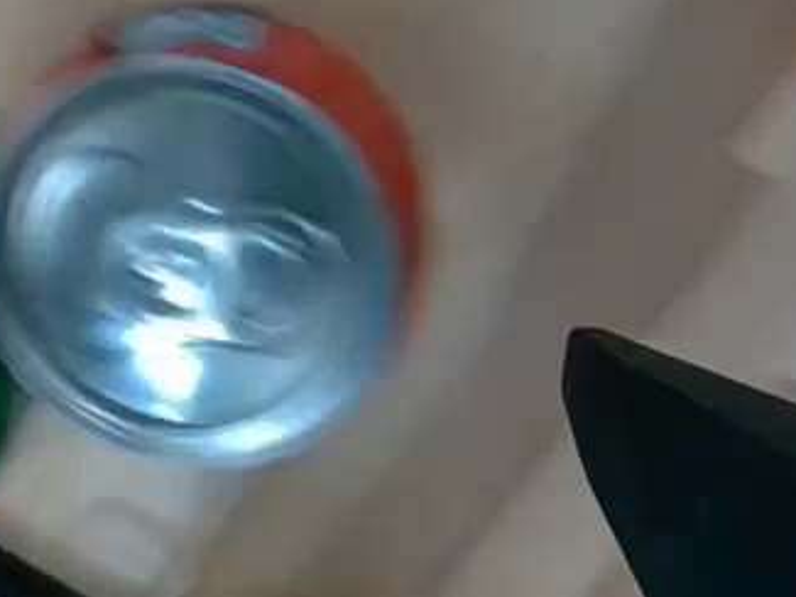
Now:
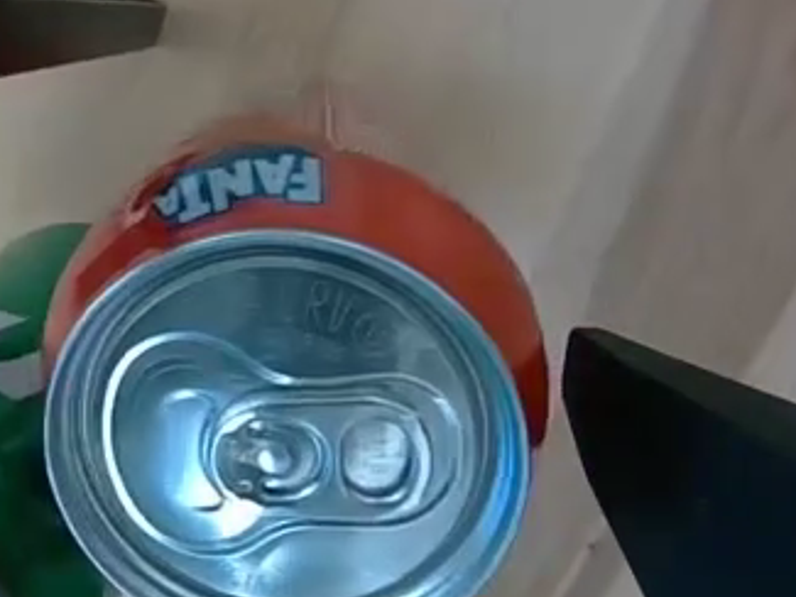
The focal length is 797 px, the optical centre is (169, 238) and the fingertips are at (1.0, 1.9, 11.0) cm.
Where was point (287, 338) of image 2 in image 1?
[203, 166]
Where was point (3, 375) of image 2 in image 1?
out of view
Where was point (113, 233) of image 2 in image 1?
[71, 55]
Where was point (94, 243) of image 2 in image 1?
[53, 67]
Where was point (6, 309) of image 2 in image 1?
out of view
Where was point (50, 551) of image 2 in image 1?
out of view
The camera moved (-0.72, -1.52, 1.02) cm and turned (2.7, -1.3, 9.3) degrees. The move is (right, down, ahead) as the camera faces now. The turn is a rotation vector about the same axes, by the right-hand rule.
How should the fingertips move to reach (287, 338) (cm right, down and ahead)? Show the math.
In image 1: (203, 166)
Lens distortion: small
Without the rotation = (203, 166) rotated by (-2.7, 1.3, -9.3) degrees = (212, 198)
Parallax in y = 198 - 338 = -140 px
Pixels from centre = 198 - 238 = -40 px
Depth = (focal length * move down - pixels from centre * move ahead) / parallax = (797 * (-1.52) - (-40) * 1.02) / (-140) = (-1211.44 - (-40.8)) / (-140) = -1170.64 / (-140) = 8.4 cm
Right of the camera = (x - centre x) * depth / focal length = (287 - 169) * 8.4 / 797 = 1.2 cm
Down from the camera = (y - centre y) * depth / focal length = (338 - 238) * 8.4 / 797 = 1.1 cm
From the fingertips = (right, down, depth) - fingertips = (1.2, 1.1, 8.4) - (1.0, 1.9, 11.0) = (0.2, -0.8, -2.6) cm
Would closing now pinch that exact spot? maybe
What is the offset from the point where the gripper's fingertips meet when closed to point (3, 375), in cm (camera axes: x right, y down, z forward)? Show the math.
In image 1: out of view, so can't triangulate
Estimated depth: about 12.1 cm
Right of the camera = (x - centre x) * depth / focal length = (3 - 169) * 12.1 / 797 = -2.5 cm
Down from the camera = (y - centre y) * depth / focal length = (375 - 238) * 12.1 / 797 = 2.1 cm
From the fingertips = (right, down, depth) - fingertips = (-2.5, 2.1, 12.1) - (1.0, 1.9, 11.0) = (-3.5, 0.2, 1.1) cm
Would closing now pinch that exact spot? maybe
